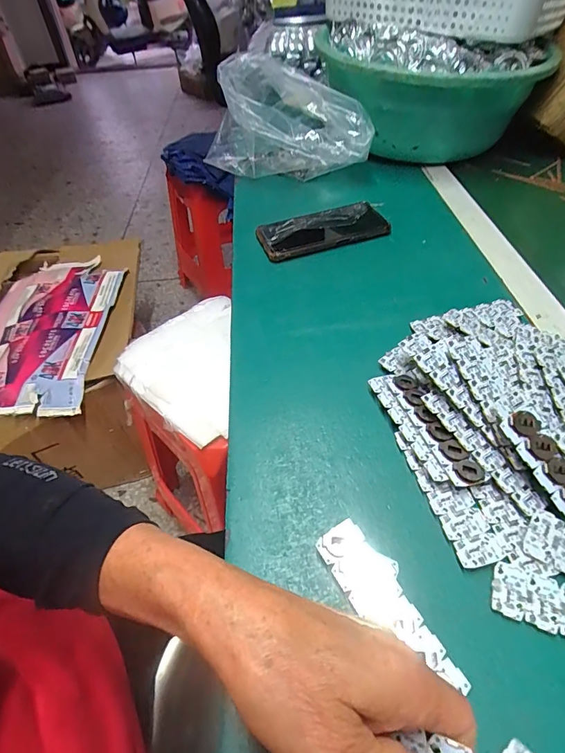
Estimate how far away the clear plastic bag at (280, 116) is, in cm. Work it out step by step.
Opposite edges: (216, 132), (374, 132)
Real size ≈ 23.4 cm
Apparent size = 374 - 216 = 158 px
Focal length ≈ 410 px
Depth = focal length · real size / apparent size = 410 · 23.4 / 158 = 60.7 cm
